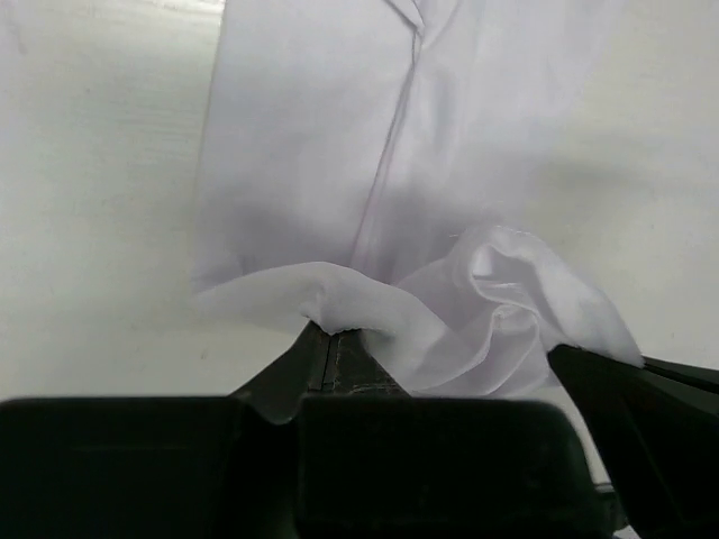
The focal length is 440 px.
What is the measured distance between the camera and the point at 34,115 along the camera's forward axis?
0.686 feet

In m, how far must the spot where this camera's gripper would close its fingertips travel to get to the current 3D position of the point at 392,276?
0.152

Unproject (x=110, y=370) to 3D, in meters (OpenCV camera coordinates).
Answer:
(-0.157, 0.063, 0.286)

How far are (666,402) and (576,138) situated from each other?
187mm

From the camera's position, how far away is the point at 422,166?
10.48 inches

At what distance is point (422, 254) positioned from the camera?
0.293m

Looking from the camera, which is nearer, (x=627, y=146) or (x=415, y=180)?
(x=415, y=180)

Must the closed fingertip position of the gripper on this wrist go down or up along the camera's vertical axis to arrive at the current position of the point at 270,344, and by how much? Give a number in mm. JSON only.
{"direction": "down", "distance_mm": 32}

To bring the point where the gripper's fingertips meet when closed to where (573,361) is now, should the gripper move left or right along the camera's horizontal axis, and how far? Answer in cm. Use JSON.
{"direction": "right", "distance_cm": 10.4}

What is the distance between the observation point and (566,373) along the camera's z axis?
0.200 m

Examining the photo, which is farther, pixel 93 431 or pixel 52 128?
pixel 52 128

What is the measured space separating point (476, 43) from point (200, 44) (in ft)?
0.475

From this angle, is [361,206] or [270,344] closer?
[361,206]

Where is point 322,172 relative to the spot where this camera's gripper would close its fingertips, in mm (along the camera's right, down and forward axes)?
(-11, -75, 106)

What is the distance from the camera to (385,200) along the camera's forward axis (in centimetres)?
27.1

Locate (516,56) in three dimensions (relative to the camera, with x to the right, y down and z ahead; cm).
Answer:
(9.4, -12.3, 24.8)

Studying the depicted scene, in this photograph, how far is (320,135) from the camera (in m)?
0.245

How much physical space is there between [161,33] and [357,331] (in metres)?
0.176

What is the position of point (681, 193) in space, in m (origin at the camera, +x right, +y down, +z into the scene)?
(0.247, -0.060, 0.325)

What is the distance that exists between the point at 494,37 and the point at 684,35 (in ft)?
0.418

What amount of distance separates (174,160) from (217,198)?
0.030 metres

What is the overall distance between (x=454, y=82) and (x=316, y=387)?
21.5cm

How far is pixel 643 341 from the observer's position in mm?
398

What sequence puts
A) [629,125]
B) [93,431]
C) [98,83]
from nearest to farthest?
1. [93,431]
2. [98,83]
3. [629,125]

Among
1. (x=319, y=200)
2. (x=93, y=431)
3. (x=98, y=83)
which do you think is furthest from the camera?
(x=319, y=200)

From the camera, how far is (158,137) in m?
0.226

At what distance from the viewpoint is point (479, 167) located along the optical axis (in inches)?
10.90
